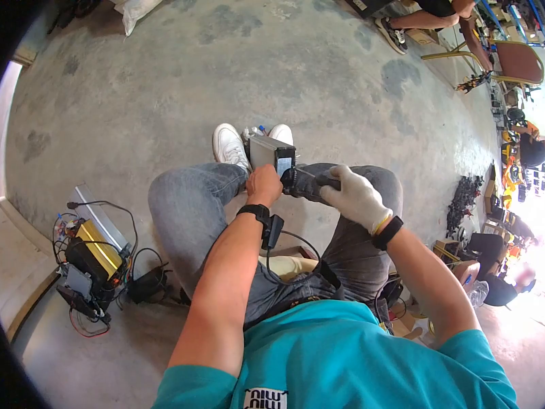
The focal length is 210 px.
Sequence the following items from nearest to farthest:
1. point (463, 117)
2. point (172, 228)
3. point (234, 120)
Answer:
point (172, 228) < point (234, 120) < point (463, 117)

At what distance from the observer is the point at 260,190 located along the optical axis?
0.419 m

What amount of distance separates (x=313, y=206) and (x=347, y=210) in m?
0.536

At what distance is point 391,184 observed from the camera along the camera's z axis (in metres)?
0.413

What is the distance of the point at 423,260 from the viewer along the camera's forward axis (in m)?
0.258

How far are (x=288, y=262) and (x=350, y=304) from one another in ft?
0.768

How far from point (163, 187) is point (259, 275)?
0.240 meters

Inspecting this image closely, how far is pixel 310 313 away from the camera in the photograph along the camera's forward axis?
31.1 cm

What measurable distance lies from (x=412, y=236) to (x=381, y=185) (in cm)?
15.9

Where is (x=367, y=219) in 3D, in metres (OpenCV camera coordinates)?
(0.160, 0.025, 0.329)

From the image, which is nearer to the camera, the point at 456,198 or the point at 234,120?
the point at 234,120

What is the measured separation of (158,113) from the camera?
2.049 feet

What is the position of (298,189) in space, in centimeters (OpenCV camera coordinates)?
(7.8, -4.4, 62.7)

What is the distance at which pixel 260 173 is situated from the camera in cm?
45.1

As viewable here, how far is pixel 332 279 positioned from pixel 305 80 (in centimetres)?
71.1

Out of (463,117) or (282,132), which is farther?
(463,117)

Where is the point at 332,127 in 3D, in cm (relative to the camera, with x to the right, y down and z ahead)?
(24.6, -32.3, 80.5)

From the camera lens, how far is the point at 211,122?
0.696 m

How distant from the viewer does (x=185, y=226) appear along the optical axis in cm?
29.8

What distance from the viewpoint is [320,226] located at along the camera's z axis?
0.899 meters

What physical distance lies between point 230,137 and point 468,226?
1748 millimetres

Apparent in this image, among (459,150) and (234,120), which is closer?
(234,120)

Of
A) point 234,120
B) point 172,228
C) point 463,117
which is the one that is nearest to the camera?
point 172,228
